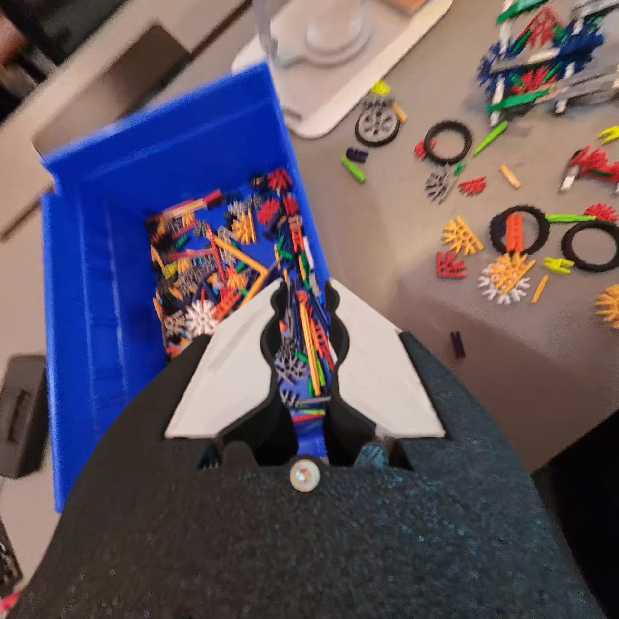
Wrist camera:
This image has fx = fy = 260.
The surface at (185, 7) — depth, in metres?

0.362 metres

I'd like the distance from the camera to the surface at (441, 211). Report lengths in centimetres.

25.1 centimetres

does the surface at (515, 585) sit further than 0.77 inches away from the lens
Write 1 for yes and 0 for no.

1

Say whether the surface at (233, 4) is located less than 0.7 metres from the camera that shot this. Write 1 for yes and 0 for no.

1

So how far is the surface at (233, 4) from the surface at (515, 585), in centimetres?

55.5 centimetres

